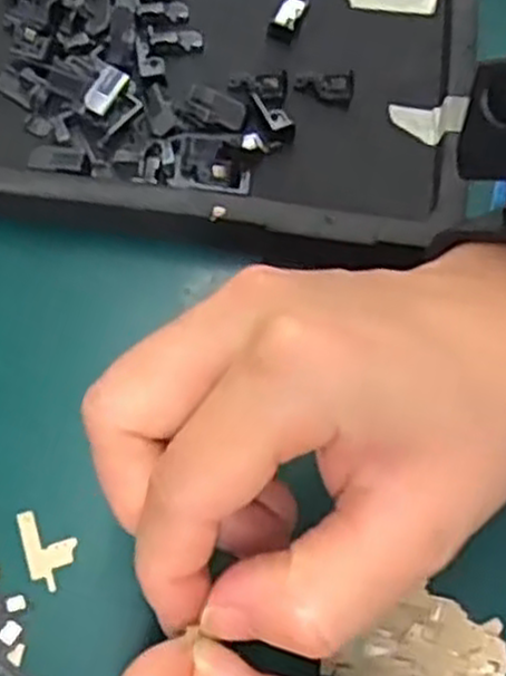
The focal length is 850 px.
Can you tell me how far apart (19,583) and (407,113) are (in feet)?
0.730

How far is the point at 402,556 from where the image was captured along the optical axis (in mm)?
183

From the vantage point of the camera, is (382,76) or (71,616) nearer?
(71,616)

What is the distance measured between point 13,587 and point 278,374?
0.150m

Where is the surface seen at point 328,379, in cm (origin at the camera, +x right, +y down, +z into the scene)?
(1.5, 0.8, 17.3)

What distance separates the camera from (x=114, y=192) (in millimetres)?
302

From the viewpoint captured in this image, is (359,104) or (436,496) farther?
(359,104)

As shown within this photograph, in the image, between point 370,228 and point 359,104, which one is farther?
point 359,104

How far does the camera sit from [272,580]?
0.182 metres

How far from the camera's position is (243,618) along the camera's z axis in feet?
0.607

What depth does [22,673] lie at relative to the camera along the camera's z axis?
26.5cm

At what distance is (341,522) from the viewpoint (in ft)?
0.609

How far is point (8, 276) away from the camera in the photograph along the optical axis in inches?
12.09

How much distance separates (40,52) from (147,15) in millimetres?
47

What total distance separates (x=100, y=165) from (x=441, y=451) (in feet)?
0.600

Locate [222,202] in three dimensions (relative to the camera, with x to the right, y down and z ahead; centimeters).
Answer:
(-1.1, -4.9, 30.2)

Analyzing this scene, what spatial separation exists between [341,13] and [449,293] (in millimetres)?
191

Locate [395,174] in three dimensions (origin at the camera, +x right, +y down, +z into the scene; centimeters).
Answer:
(5.3, -6.2, 32.4)

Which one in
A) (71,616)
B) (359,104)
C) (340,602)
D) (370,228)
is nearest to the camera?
(340,602)

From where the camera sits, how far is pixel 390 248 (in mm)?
301

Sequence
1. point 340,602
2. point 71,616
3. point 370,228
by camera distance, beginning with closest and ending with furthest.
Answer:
point 340,602 < point 71,616 < point 370,228

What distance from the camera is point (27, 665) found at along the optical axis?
10.48 inches

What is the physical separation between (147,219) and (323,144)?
0.076m
